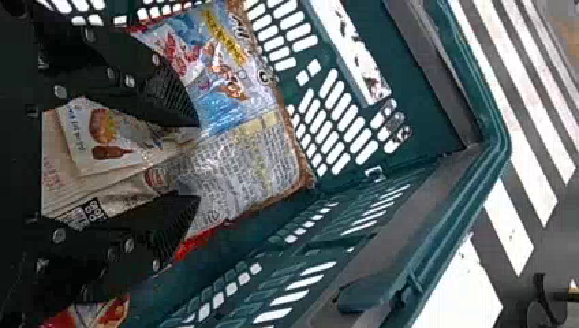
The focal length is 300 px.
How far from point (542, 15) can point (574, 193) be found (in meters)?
3.160

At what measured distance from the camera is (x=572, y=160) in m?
3.261

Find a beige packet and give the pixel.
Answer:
(107, 146)

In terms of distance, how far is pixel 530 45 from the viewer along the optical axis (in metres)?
3.675

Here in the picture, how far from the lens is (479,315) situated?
1.586 meters

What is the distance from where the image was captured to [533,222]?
89.58 inches

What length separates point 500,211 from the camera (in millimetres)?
2040

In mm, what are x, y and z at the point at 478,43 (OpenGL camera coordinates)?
(1770, 1122, -2748)

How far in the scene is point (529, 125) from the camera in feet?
9.319

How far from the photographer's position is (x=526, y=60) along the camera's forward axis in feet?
11.161

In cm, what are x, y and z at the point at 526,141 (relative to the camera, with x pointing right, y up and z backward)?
(215.9, 19.4, -267.5)

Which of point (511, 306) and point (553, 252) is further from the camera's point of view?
point (553, 252)

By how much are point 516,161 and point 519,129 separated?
44.6 centimetres

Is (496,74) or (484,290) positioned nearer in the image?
(484,290)

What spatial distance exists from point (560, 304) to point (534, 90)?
229.7 centimetres

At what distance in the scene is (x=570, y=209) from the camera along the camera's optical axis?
2.771 metres

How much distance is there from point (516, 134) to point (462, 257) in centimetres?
162.1

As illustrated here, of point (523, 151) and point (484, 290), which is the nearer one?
point (484, 290)
